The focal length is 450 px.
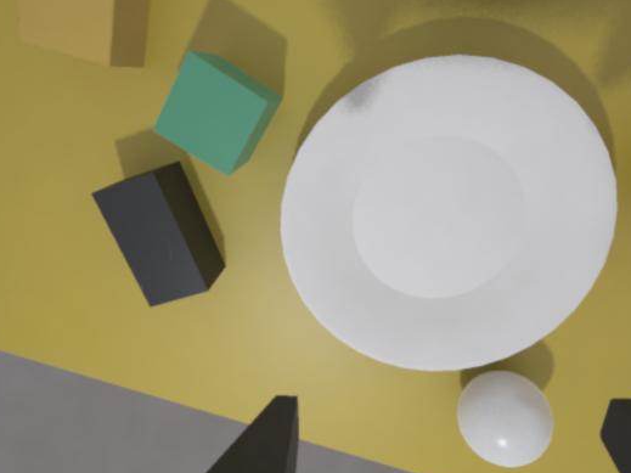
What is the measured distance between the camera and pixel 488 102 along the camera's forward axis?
7.44 inches

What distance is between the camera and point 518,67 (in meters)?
0.18

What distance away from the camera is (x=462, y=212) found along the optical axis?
8.47 inches

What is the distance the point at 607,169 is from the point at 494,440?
0.439ft

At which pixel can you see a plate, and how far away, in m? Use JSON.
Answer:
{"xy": [449, 213], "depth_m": 0.216}

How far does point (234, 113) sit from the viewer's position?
0.18 metres

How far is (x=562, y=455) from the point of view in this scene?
0.26m

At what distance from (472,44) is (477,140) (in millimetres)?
41

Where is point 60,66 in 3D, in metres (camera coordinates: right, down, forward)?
(-0.118, -0.079, 0.217)

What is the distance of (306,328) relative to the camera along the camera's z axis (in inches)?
9.86

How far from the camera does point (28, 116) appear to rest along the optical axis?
0.23 m

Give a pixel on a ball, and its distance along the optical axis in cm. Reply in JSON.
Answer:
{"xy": [505, 418], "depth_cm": 20.8}

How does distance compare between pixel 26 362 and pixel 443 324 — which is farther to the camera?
pixel 26 362

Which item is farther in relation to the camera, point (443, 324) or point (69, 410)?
point (69, 410)

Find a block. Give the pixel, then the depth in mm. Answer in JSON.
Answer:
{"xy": [217, 112], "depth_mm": 181}

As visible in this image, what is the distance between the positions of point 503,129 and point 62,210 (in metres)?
0.22

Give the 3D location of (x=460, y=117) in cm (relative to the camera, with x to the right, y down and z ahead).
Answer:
(6.4, -5.2, 19.7)

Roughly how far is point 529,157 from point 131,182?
0.579ft

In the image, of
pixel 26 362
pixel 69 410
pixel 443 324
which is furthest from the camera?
pixel 26 362

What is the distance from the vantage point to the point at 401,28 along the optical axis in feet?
0.64
